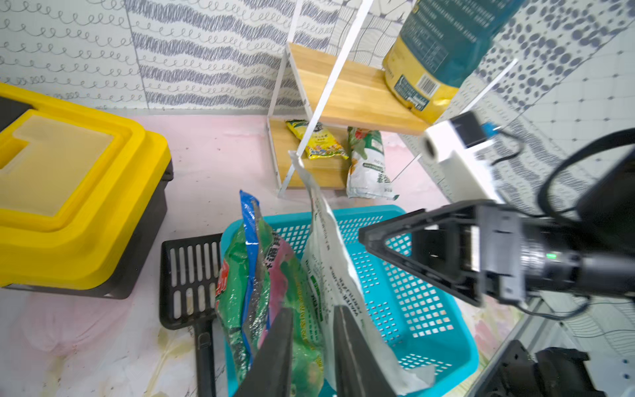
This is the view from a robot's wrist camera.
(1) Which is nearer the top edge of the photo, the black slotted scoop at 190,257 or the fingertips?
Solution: the black slotted scoop at 190,257
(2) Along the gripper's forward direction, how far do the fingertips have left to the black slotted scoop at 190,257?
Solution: 8.4 inches
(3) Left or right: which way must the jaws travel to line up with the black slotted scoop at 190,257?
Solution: left
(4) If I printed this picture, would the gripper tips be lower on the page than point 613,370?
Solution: no
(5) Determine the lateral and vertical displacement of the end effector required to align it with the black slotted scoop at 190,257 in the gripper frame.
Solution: 7.8 inches left, then 6.2 inches down
